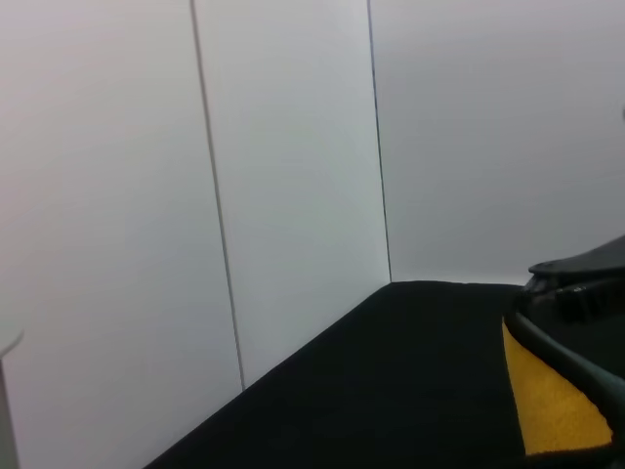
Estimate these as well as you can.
From this vantage point, how far off is the spot at (392, 382)?
A. 901 millimeters
B. 585 millimeters
Answer: B
Roughly how far is the spot at (364, 78) from the white wall at (294, 176) in the actual scene?
A. 414 millimeters
B. 234 millimeters
C. 730 millimeters
Answer: B
does the white wall at (294, 176) sit further than 1100 millimeters away from the lens
A. Yes
B. No
Answer: B
Find the depth of the spot at (411, 92).
A. 450 millimeters
B. 829 millimeters
Answer: B
